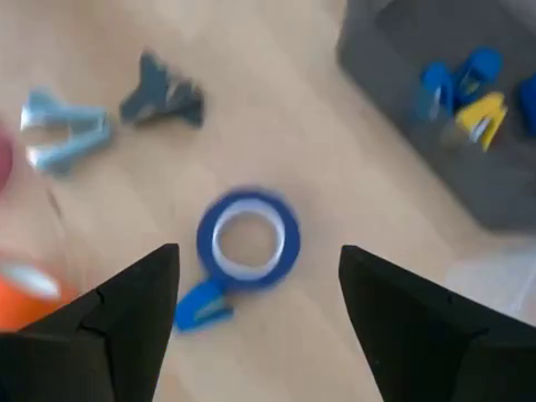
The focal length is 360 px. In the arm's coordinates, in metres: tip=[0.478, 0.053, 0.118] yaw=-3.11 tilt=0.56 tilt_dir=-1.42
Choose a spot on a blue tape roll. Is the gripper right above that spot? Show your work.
Blue tape roll: pixel (249, 240)
Spot straight below the gripper: (262, 268)
Error right in the picture ≈ -0.007 m
Error up in the picture ≈ 0.018 m
Picture right, in the arm's axes = (cos(yaw), sin(yaw)) = (cos(-3.11), sin(-3.11)) = (-1.000, -0.032)
Picture up, in the arm's axes = (-sin(yaw), cos(yaw)) = (0.032, -1.000)
Move = error right × picture right + error up × picture up = -0.007 × (-1.000, -0.032) + 0.018 × (0.032, -1.000) = (0.008, -0.018) m
New position = tip + move = (0.478, 0.053) + (0.008, -0.018) = (0.486, 0.035) m
Distance to move = √(0.008² + (-0.018)²) = 0.01970 m
Lined up (within 0.02 m)? 0.01970 < 0.02, so yes
